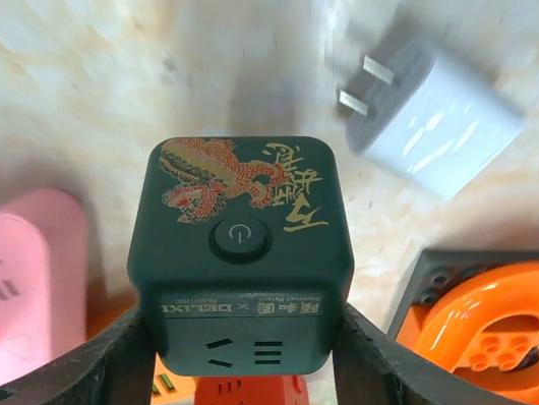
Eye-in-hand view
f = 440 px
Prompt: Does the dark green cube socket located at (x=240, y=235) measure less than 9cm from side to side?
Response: Yes.

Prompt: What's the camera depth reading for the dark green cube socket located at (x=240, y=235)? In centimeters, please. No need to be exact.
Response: 11cm.

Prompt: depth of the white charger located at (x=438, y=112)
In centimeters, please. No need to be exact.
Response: 14cm.

